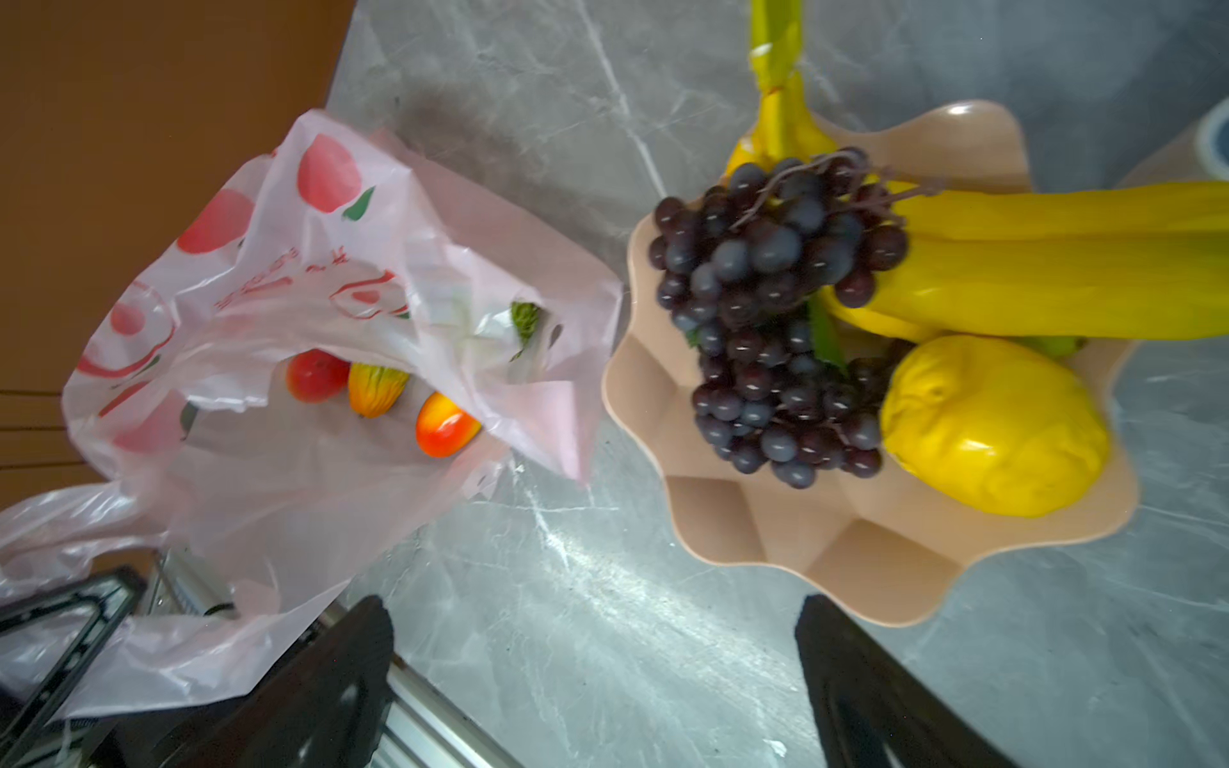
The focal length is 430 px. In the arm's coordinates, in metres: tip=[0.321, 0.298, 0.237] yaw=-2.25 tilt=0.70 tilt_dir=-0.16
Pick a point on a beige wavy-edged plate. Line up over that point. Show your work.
Beige wavy-edged plate: pixel (877, 539)
Spot straight below the gripper: (717, 504)
Offset right in the picture: about 0.083 m
Offset up in the picture: about -0.013 m
Picture right, in the arm's axes = (cos(yaw), sin(yaw)) = (cos(-2.25), sin(-2.25)) = (-0.628, -0.778)
Picture up, in the arm's axes = (-sin(yaw), cos(yaw)) = (0.778, -0.628)
Move = offset right * picture right + offset up * picture up = 0.083 * (-0.628, -0.778) + (-0.013) * (0.778, -0.628) = (-0.062, -0.056) m
Target = tip + move = (0.321, 0.298) + (-0.062, -0.056) = (0.259, 0.242) m
Length of the move = sqrt((-0.062)^2 + (-0.056)^2) = 0.084 m
Already lined up (within 0.02 m)? 0.084 >= 0.02, so no
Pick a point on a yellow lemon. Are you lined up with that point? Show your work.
Yellow lemon: pixel (992, 420)
Spot straight below the gripper: (717, 504)
Offset right in the picture: about 0.116 m
Offset up in the picture: about 0.045 m
Picture right, in the arm's axes = (cos(yaw), sin(yaw)) = (cos(-2.25), sin(-2.25)) = (-0.628, -0.778)
Picture up, in the arm's axes = (-sin(yaw), cos(yaw)) = (0.778, -0.628)
Move = offset right * picture right + offset up * picture up = 0.116 * (-0.628, -0.778) + 0.045 * (0.778, -0.628) = (-0.038, -0.119) m
Target = tip + move = (0.321, 0.298) + (-0.038, -0.119) = (0.283, 0.179) m
Length of the move = sqrt((-0.038)^2 + (-0.119)^2) = 0.125 m
Lined up (within 0.02 m)? 0.125 >= 0.02, so no
